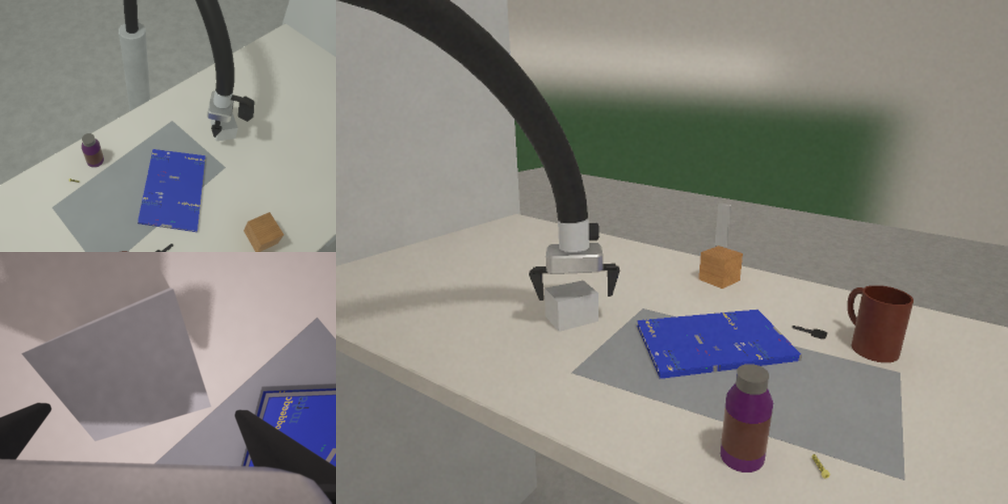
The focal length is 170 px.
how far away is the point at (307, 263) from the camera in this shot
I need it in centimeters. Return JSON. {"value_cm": 9.4}
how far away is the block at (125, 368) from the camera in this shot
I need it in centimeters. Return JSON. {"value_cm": 7.0}
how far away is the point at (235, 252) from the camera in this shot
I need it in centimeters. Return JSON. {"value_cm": 9.1}
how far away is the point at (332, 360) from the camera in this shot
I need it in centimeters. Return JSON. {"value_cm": 12.1}
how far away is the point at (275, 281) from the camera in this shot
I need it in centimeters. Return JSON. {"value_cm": 9.8}
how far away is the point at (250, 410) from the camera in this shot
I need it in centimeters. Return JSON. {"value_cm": 14.2}
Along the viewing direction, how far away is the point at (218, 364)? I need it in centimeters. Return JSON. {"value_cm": 12.2}
